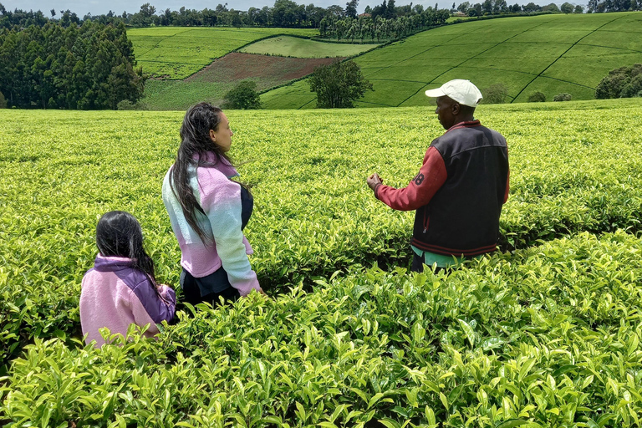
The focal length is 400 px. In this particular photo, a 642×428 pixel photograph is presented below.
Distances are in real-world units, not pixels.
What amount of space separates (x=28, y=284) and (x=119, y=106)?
79.2 meters

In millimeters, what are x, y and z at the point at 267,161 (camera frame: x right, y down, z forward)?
(-1645, -1619, 12242)

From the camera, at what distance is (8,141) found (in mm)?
15992

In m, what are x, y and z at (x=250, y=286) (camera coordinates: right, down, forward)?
(-0.67, 0.68, 3.74)

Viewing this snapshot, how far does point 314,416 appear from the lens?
235 centimetres

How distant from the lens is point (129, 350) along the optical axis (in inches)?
125

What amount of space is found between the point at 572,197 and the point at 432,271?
4.46 meters

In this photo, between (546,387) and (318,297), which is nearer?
(546,387)

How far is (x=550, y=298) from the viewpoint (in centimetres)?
351

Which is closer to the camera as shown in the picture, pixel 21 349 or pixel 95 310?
pixel 95 310

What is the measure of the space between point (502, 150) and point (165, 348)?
358cm

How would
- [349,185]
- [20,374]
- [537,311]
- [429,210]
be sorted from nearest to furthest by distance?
[20,374] → [537,311] → [429,210] → [349,185]

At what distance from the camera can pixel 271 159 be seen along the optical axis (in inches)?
493

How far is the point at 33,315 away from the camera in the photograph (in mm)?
4008

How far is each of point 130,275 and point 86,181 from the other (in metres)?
6.80

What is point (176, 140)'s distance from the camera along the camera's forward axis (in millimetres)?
16500

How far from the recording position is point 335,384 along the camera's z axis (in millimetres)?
2539

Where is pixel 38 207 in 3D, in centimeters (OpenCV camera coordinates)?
(-508, -11, 712)

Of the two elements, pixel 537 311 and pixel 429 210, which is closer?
pixel 537 311

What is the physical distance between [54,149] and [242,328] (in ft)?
47.6

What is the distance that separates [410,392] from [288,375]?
0.81m

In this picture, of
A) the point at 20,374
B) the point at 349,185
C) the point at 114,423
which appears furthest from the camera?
the point at 349,185

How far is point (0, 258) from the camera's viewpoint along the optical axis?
5000 mm
